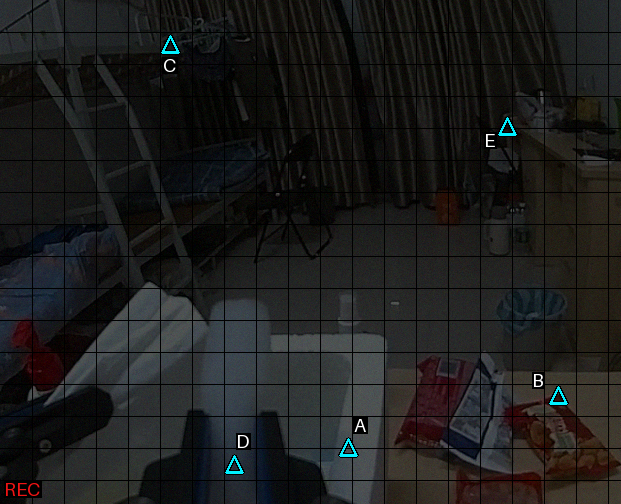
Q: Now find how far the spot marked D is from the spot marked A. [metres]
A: 0.09 metres
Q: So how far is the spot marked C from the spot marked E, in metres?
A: 2.34 metres
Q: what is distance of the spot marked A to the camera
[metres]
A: 0.18 metres
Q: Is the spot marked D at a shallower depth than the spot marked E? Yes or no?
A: yes
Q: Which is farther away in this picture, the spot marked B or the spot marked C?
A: the spot marked C
